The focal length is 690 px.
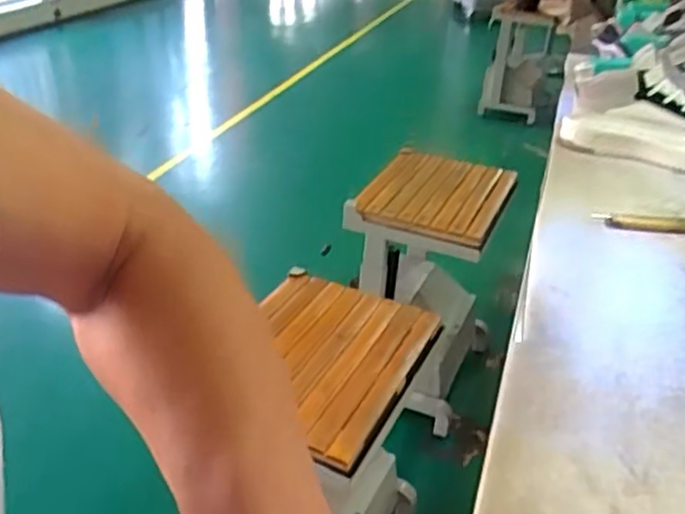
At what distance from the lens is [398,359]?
42.07 inches

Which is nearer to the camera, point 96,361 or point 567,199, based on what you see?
point 96,361

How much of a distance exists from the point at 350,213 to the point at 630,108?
0.561 m

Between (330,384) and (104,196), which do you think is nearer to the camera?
(104,196)

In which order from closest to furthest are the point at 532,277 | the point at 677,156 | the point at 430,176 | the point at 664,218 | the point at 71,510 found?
1. the point at 532,277
2. the point at 664,218
3. the point at 677,156
4. the point at 71,510
5. the point at 430,176

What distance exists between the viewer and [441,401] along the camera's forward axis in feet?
5.338

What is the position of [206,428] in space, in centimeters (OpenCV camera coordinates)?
(-6.2, 7.7, 30.8)

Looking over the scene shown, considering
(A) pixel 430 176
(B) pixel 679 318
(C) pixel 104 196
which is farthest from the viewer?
(A) pixel 430 176

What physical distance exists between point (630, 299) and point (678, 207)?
268mm

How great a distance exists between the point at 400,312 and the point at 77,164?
2.884 ft

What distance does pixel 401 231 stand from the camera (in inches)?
56.55

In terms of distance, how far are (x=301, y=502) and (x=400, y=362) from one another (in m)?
0.777

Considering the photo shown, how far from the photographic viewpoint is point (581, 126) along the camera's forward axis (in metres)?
1.134

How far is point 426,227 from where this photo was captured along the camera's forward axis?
4.717ft

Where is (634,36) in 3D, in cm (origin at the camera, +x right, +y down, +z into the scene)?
(50.5, -38.4, 124.5)

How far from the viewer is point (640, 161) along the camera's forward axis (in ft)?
3.572

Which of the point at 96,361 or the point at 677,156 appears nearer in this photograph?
the point at 96,361

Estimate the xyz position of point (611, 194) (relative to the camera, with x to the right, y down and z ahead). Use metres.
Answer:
(0.367, -0.087, 0.983)

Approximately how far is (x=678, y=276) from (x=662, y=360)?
0.175m

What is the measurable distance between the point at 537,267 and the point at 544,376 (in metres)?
0.190

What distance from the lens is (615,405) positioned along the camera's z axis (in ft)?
1.962

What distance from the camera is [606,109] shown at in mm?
1155

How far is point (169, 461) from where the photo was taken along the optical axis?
0.314 meters
